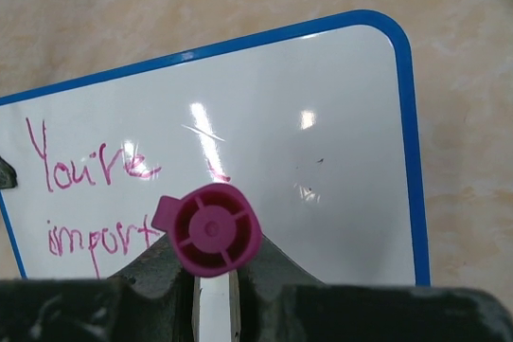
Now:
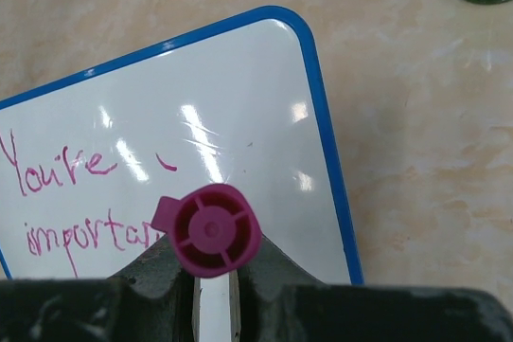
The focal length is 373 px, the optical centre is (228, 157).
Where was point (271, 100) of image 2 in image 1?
[350, 110]
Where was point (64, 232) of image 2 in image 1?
[91, 234]
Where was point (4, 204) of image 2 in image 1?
[27, 198]
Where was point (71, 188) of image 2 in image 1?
[104, 188]
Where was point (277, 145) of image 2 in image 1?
[351, 159]
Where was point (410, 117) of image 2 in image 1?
[469, 134]
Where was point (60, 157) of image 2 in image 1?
[95, 155]
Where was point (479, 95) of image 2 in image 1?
out of view
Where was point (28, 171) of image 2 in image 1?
[58, 166]
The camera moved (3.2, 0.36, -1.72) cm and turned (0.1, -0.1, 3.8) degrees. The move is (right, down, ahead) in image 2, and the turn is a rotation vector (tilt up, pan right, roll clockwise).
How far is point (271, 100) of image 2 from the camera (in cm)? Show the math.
Match in image 1: (350, 110)
Lens distortion: small
Corrected for the turn = (350, 110) rotated by (-0.1, 0.1, -3.8) degrees = (347, 103)
Shift in x = 347 - 271 = 76 px
Pixels from centre = 347 - 228 = 119 px
Depth = (focal length * move right - pixels from centre * move ahead) / shift = (373 * 3.2 - 119 * (-1.72)) / 76 = (1193.6 - (-204.68)) / 76 = 1398.28 / 76 = 18.4 cm
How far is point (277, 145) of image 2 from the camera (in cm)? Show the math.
Match in image 1: (351, 159)
Lens distortion: small
Corrected for the turn = (351, 159) rotated by (-0.1, 0.1, -3.8) degrees = (352, 151)
Shift in x = 352 - 277 = 75 px
Pixels from centre = 352 - 228 = 124 px
Depth = (focal length * move right - pixels from centre * move ahead) / shift = (373 * 3.2 - 124 * (-1.72)) / 75 = (1193.6 - (-213.28)) / 75 = 1406.88 / 75 = 18.8 cm
